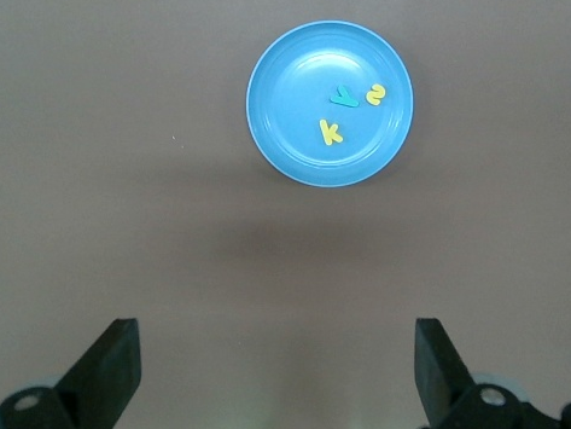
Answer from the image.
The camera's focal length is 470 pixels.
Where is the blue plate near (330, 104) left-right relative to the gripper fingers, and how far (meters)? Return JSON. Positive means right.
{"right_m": 0.037}
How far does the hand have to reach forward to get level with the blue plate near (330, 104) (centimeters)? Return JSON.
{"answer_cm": 41.7}
